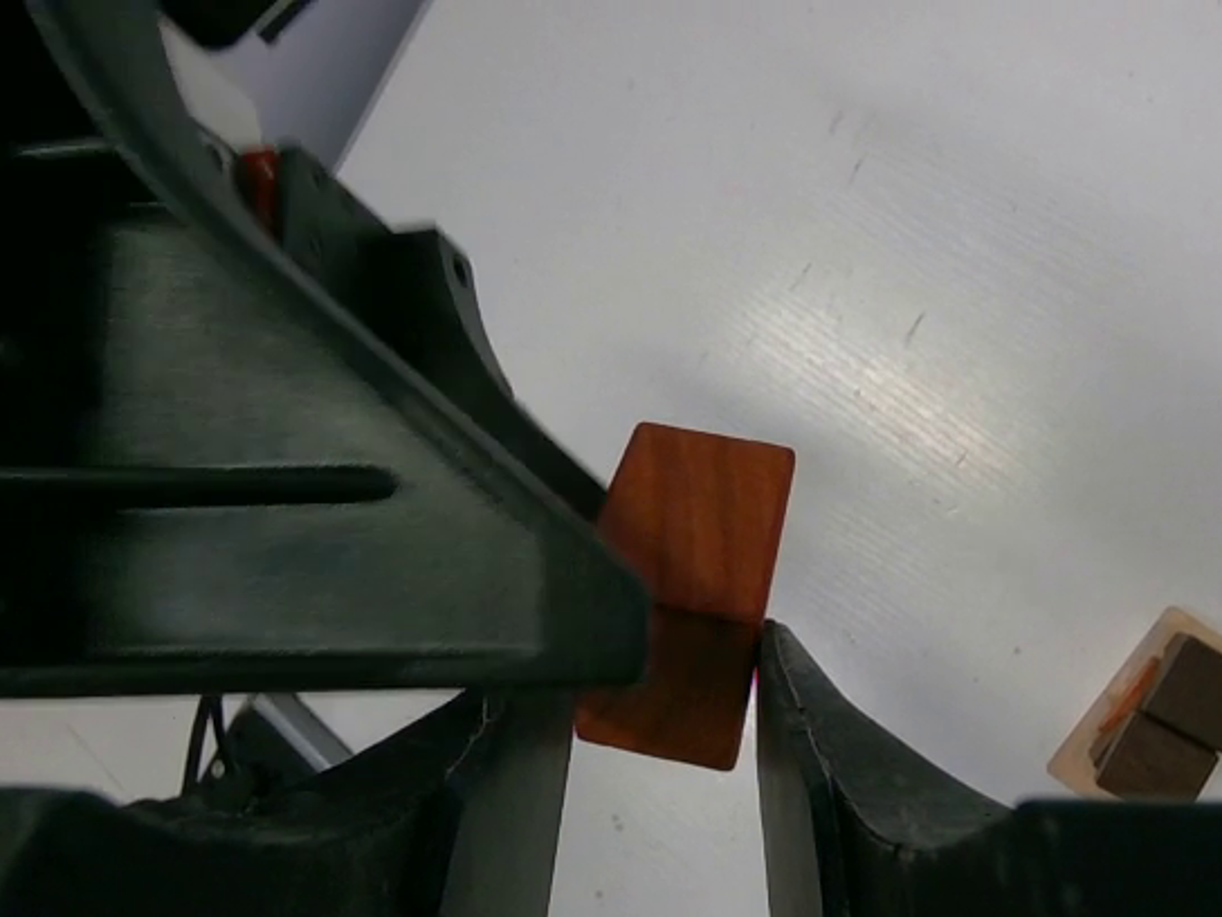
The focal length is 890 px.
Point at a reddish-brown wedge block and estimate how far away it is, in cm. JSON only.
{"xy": [695, 506], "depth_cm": 14.5}
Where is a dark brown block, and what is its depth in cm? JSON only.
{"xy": [1205, 695], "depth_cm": 30.0}
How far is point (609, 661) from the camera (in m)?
0.095
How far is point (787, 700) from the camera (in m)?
0.107
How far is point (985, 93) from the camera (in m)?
0.423
